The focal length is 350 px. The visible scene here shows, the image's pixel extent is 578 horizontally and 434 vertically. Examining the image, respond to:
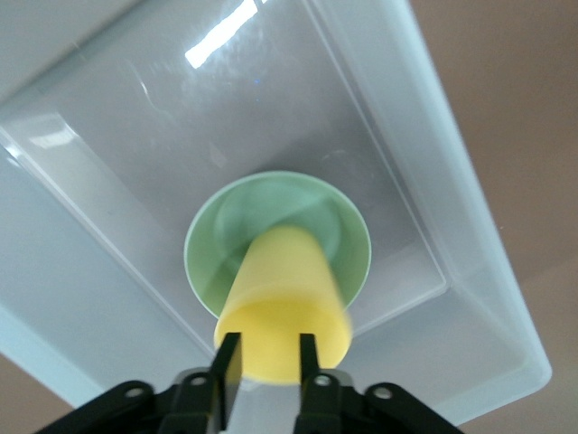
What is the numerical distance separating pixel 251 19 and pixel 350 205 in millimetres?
129

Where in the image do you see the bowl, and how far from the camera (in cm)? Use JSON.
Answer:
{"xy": [217, 249], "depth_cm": 26.7}

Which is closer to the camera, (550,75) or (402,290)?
(550,75)

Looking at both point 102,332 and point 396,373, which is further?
point 396,373

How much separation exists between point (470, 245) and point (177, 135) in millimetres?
226

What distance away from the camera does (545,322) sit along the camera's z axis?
32.1 cm

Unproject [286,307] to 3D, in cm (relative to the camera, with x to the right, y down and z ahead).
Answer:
(-0.2, 4.1, 16.5)

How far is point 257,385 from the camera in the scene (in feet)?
1.127

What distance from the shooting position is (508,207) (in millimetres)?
266

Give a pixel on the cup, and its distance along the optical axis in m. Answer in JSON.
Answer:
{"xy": [284, 312], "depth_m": 0.166}

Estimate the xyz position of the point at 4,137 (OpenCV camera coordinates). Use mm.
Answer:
(-188, -54, 227)

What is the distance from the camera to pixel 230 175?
0.244 meters

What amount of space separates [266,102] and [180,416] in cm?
18.5

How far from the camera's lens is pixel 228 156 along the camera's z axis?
9.36 inches

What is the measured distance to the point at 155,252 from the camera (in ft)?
0.881

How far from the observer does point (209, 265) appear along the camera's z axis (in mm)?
259

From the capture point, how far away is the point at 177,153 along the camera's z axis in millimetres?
234

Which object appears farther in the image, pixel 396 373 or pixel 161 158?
pixel 396 373

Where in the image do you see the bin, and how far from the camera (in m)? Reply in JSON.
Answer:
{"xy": [452, 226], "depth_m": 0.265}

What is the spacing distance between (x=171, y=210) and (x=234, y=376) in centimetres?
14.3
